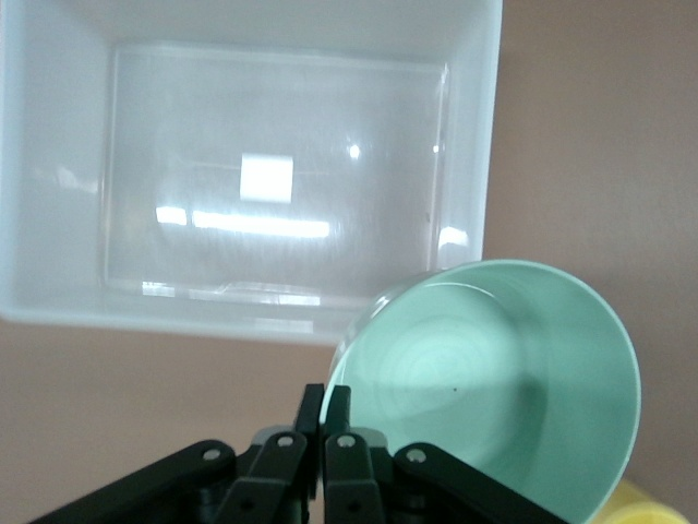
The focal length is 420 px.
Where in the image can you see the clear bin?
(469, 143)

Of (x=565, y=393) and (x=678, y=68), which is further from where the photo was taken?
(x=678, y=68)

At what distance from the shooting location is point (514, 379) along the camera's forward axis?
193mm

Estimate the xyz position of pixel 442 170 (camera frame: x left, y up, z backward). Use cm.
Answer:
(-7.8, 8.3, -36.7)

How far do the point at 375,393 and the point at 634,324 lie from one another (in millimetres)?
296

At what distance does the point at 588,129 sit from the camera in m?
0.36

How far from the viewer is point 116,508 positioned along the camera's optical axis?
90mm

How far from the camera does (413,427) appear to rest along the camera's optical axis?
0.20 metres

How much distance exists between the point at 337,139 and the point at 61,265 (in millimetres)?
249

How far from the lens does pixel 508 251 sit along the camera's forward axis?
370 mm

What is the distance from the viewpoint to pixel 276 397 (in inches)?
14.88

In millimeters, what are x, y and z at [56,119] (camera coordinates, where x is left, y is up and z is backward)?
(226, 112, -319)

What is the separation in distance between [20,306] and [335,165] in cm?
25.8

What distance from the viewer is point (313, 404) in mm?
144

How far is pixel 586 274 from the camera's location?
369mm

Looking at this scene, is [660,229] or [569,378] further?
[660,229]

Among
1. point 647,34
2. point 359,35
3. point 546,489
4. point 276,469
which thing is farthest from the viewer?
point 647,34

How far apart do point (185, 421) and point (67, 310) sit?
14.3cm
